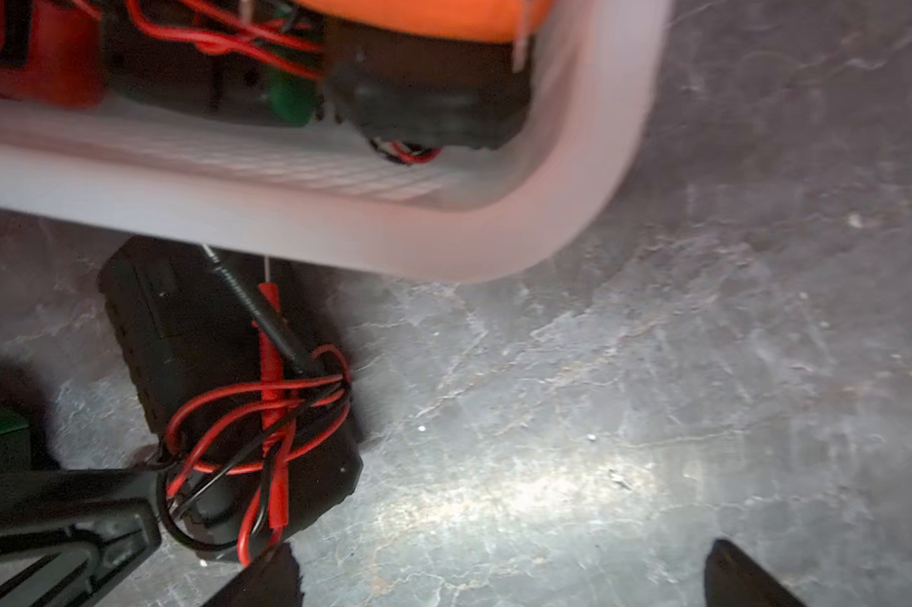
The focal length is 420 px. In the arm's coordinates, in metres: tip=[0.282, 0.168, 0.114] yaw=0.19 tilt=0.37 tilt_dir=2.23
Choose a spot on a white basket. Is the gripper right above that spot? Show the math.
White basket: pixel (284, 192)
Spot straight below the gripper: (537, 413)
Offset right in the image ~ -0.050 m
Offset up in the image ~ 0.078 m
Image right, in the arm's axes = (cos(yaw), sin(yaw)) = (cos(0.19), sin(0.19)) = (0.982, 0.189)
Image up, in the arm's axes = (-sin(yaw), cos(yaw)) = (-0.189, 0.982)
Move = offset right * image right + offset up * image up = -0.050 * (0.982, 0.189) + 0.078 * (-0.189, 0.982) = (-0.064, 0.067) m
Target = tip + move = (0.282, 0.168) + (-0.064, 0.067) = (0.218, 0.235) m
Distance to move = sqrt((-0.064)**2 + 0.067**2) = 0.093 m
Lined up (within 0.02 m)? 0.093 >= 0.02, so no
